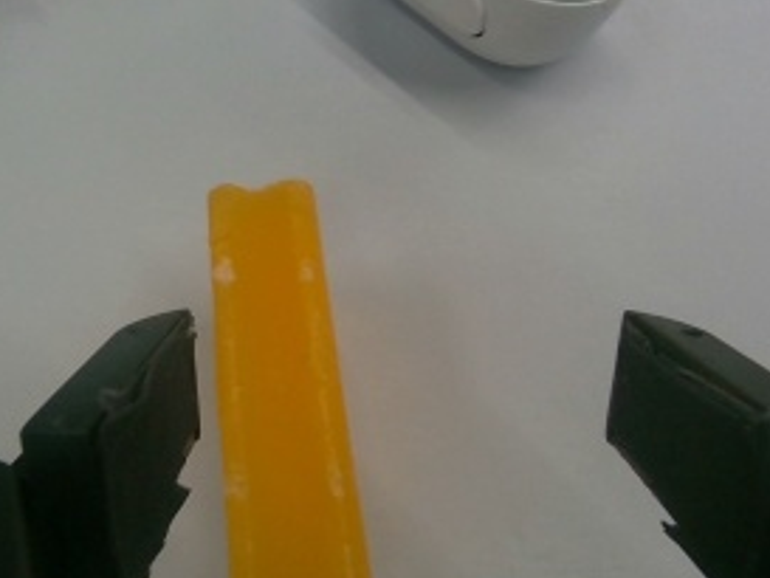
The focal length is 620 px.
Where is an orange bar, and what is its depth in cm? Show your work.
Pixel: (283, 401)
Edges: (217, 409), (343, 395)
Size in pixels = sqrt((343 - 217)^2 + (409 - 395)^2) = 127 px
Physical size ≈ 2.9 cm
Depth = focal length * physical size / size in pixels = 620 * 2.9 / 127 = 14.2 cm
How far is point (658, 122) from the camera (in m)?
0.259
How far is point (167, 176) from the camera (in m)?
0.245
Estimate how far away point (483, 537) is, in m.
0.190
